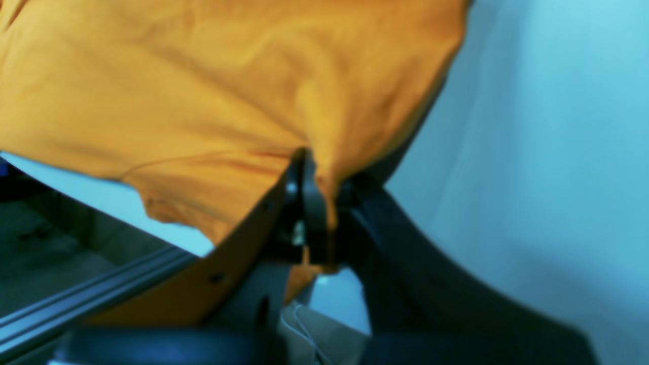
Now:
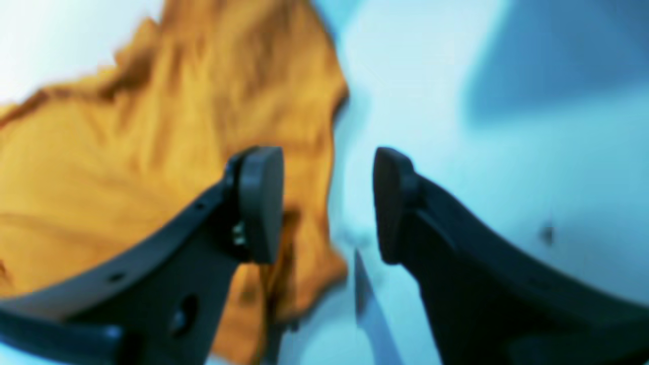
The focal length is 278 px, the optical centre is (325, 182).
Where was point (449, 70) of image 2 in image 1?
out of view
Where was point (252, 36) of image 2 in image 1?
out of view
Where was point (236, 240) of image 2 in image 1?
on the gripper
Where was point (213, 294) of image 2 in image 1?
on the gripper
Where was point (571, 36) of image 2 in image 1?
out of view
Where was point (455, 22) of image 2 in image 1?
out of view
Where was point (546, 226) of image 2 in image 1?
out of view
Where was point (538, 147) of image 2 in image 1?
out of view
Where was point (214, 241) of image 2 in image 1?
on the gripper
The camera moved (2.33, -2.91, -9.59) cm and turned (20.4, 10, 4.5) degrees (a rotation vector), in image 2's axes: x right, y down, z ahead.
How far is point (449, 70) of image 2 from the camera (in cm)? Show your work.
Same point in image 1: out of view, so can't triangulate
Depth ~ 19.5 cm
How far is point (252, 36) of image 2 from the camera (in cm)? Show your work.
Same point in image 1: out of view, so can't triangulate
Depth ~ 23.5 cm
